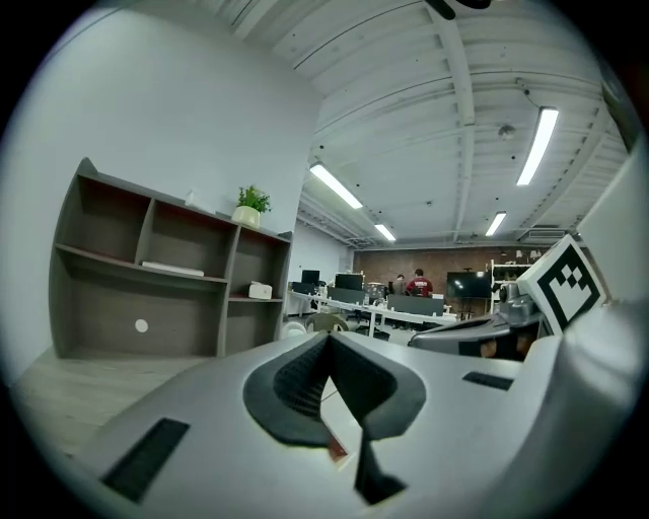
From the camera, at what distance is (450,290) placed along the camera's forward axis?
337.7cm

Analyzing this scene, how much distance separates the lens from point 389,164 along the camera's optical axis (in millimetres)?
1918

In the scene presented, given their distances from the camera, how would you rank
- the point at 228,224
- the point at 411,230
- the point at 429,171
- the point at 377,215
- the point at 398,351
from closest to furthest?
the point at 398,351 < the point at 228,224 < the point at 429,171 < the point at 377,215 < the point at 411,230

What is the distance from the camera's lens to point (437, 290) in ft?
12.257

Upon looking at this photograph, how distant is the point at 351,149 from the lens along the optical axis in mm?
1776

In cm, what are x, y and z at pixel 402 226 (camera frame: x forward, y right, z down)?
(379.4, 209.4, -84.9)

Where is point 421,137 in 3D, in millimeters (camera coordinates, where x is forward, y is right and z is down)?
(1344, 1152, -1432)

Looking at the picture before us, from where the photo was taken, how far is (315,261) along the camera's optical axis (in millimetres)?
4388

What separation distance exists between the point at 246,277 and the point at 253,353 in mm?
655

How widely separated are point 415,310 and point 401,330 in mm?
1994

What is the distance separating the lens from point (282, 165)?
0.795 m

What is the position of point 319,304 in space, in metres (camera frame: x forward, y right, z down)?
(2.928, -0.076, 0.915)

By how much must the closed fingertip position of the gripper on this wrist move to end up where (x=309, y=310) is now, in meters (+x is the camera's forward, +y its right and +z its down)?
(4.003, -0.398, 1.411)

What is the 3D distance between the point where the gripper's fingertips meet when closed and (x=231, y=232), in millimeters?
576

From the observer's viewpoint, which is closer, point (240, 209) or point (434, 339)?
point (434, 339)

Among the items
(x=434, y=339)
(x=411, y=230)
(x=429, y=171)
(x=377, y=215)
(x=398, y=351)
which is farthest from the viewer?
(x=411, y=230)

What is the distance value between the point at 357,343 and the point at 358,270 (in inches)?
211.58

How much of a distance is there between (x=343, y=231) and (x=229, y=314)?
4285mm

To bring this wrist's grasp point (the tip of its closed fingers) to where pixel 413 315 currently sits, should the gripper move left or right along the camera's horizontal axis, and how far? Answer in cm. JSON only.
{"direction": "right", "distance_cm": 121.0}

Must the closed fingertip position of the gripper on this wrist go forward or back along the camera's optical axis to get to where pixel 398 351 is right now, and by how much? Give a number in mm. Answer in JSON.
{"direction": "back", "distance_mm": 39}

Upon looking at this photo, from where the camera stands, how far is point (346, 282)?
8.951ft

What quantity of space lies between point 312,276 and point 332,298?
0.769m

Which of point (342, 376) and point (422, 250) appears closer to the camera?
point (342, 376)

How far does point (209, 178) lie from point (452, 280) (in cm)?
498.0

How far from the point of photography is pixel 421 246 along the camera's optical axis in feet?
13.923

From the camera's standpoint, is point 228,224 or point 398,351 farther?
point 228,224

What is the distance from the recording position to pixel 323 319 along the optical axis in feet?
6.042
